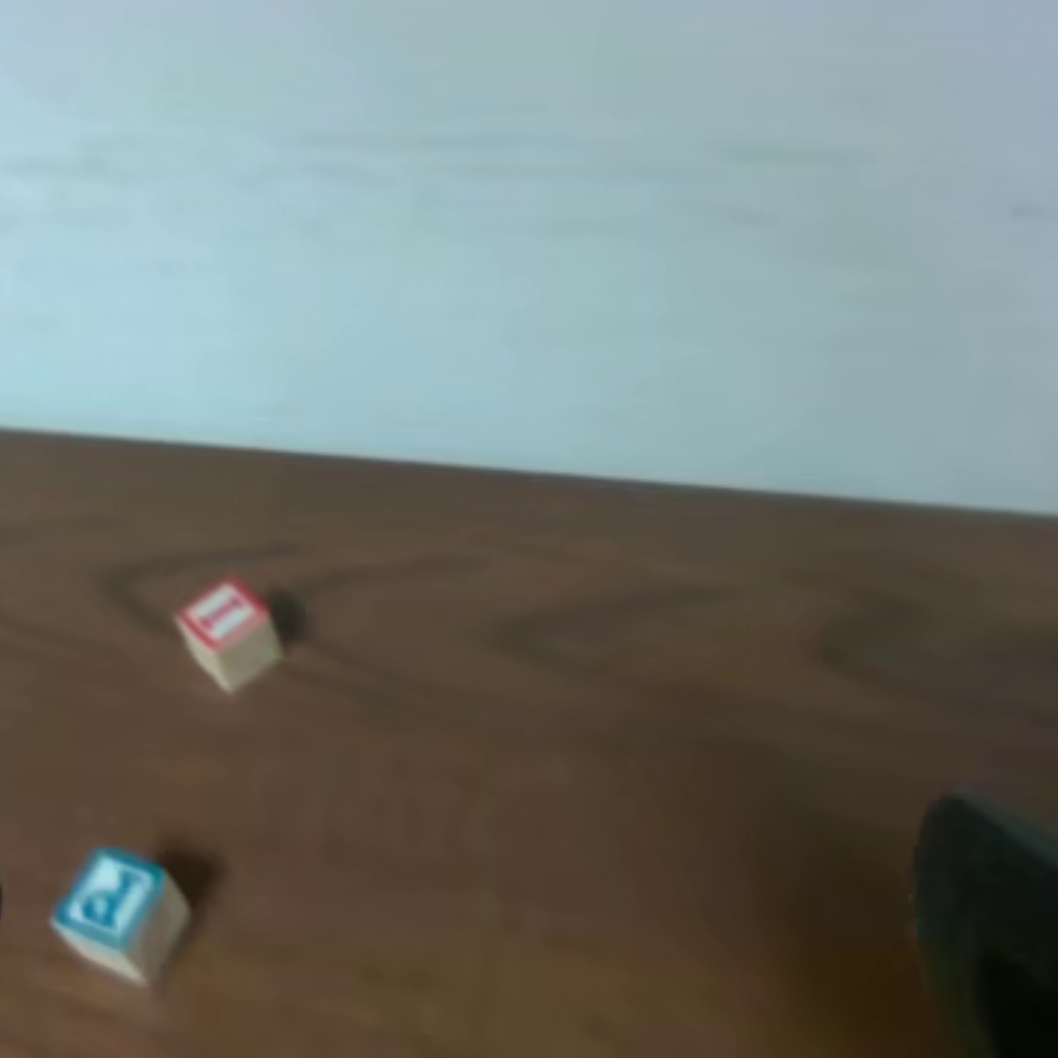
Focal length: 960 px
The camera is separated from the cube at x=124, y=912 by 0.317 meters.
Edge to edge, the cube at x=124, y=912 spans 0.039 meters.
